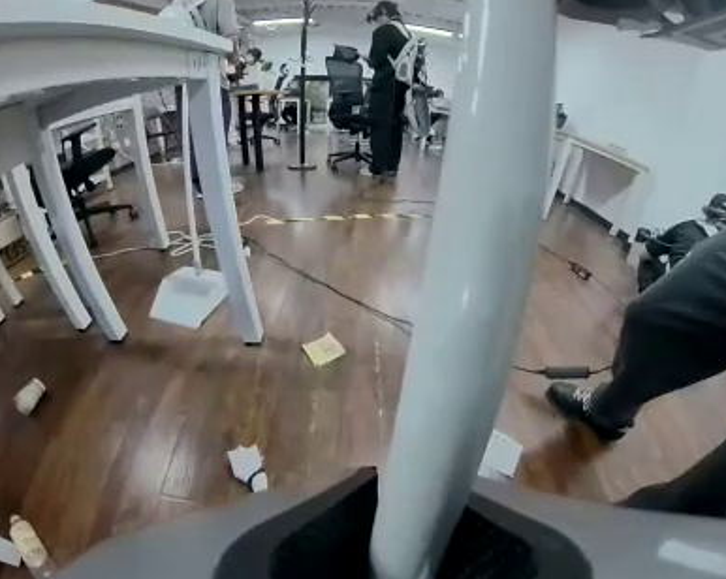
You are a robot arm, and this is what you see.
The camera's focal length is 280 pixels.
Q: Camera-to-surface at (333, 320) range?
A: approximately 97 cm
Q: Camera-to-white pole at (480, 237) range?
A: approximately 6 cm
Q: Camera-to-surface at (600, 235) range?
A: approximately 212 cm
